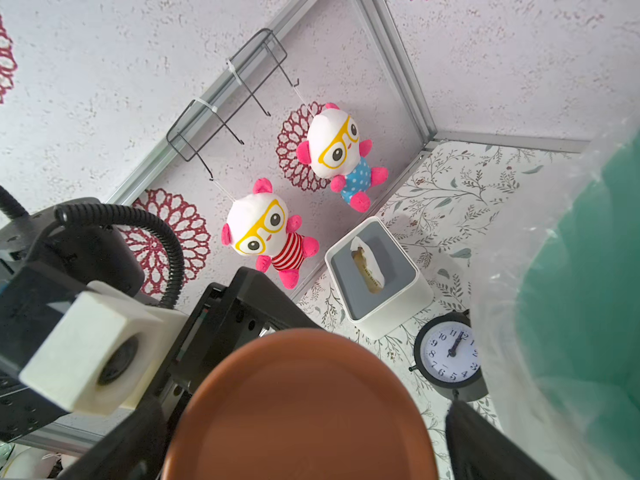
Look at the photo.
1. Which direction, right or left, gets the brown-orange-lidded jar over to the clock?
Right
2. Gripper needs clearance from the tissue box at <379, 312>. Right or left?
Left
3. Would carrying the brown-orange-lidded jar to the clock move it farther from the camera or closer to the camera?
Farther
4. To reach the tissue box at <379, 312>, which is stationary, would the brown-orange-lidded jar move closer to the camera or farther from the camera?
Farther
